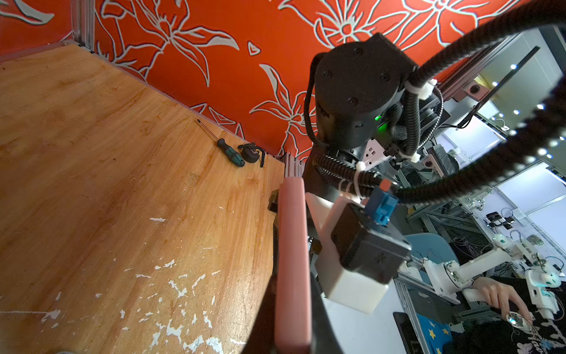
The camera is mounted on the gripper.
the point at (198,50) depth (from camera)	0.625 metres
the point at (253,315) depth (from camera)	0.406 metres
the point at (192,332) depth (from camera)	0.337 metres
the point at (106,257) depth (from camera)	0.331 metres
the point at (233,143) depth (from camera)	0.688 metres
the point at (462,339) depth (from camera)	0.784 metres
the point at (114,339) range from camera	0.285 metres
